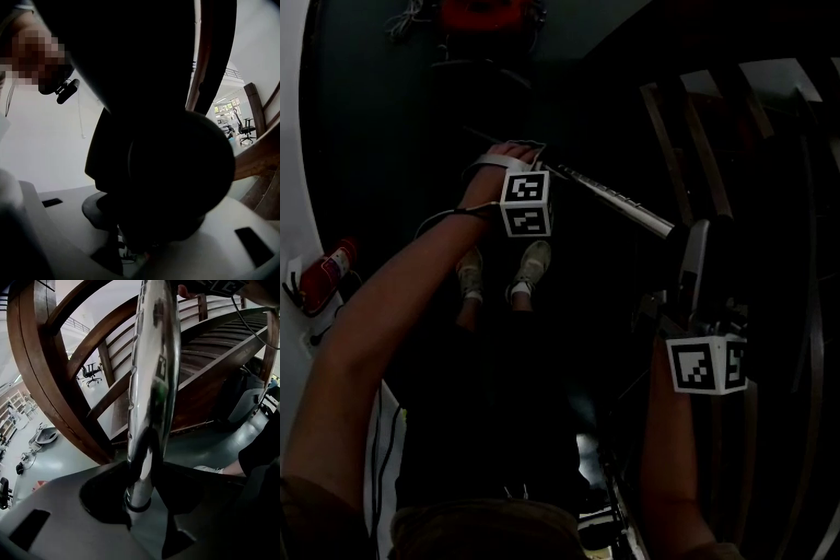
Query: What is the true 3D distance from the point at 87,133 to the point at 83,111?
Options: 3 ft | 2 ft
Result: 2 ft
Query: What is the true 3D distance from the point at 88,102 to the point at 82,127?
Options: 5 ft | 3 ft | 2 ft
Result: 3 ft
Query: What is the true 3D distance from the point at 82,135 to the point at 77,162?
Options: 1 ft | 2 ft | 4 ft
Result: 2 ft
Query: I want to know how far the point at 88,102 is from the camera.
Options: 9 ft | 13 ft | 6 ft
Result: 6 ft
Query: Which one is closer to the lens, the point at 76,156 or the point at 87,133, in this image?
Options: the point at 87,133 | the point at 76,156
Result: the point at 76,156
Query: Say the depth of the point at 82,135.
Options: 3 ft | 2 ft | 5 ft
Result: 5 ft
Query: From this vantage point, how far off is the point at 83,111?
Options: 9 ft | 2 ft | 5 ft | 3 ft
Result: 5 ft
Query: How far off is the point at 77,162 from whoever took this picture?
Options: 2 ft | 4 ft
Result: 4 ft
